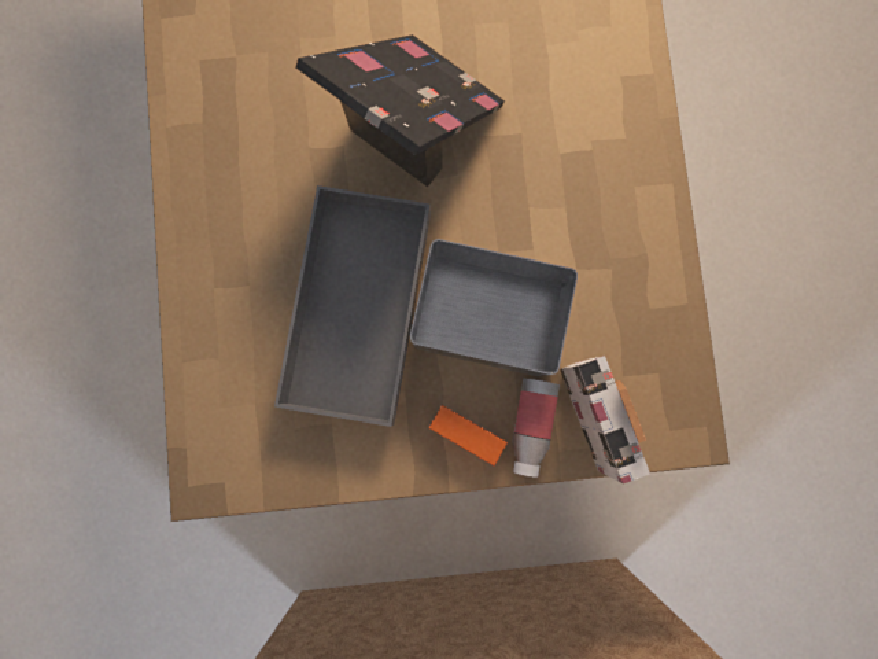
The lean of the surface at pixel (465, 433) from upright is 90°.
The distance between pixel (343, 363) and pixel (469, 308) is 176 mm.
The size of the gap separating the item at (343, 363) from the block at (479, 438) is 44 mm.
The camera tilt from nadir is 6°.
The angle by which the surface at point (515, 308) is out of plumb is 90°.
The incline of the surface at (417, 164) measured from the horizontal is 90°.
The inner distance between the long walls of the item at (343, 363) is 134 mm.
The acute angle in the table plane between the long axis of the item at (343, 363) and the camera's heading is 11°.
